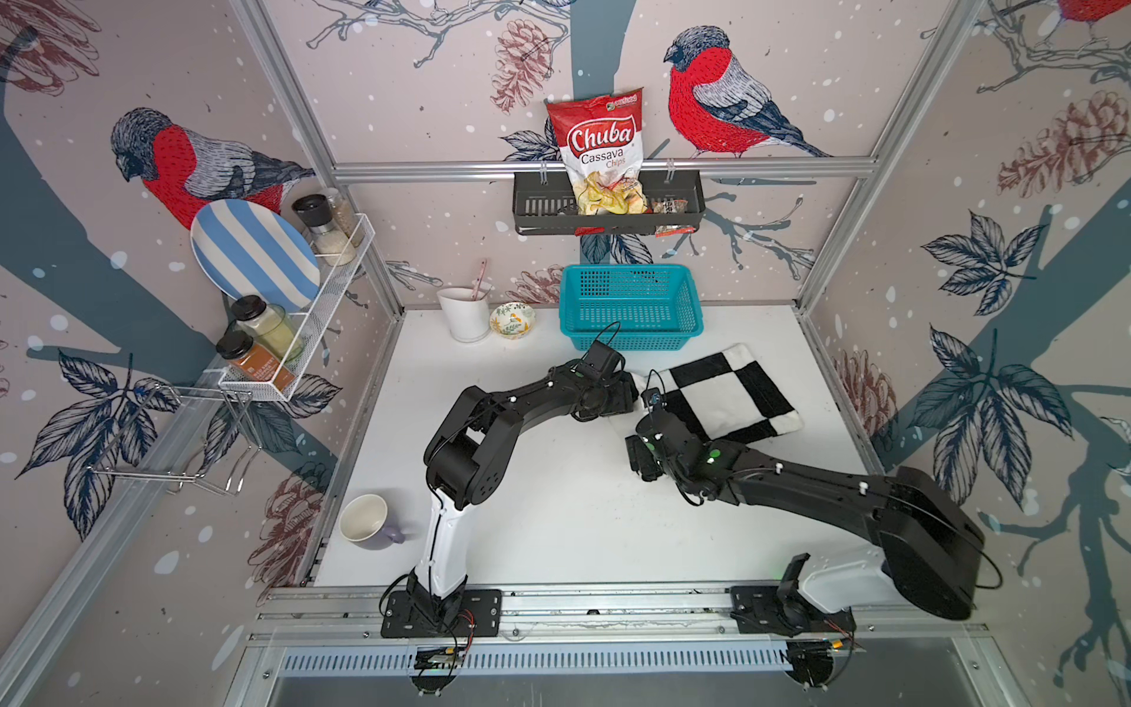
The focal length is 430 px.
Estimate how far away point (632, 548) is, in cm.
83.2
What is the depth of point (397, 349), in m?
1.157
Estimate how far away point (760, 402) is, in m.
1.017
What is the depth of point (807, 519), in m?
0.525
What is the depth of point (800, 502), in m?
0.515
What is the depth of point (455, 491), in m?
0.545
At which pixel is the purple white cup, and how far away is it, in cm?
(367, 512), 77.8 cm
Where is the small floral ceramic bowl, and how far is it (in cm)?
(513, 321), 119.3 cm
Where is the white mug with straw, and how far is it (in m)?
(465, 308), 1.062 m
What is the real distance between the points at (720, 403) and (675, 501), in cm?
26.3
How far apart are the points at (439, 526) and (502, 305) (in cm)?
68.5
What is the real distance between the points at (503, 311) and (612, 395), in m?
0.438
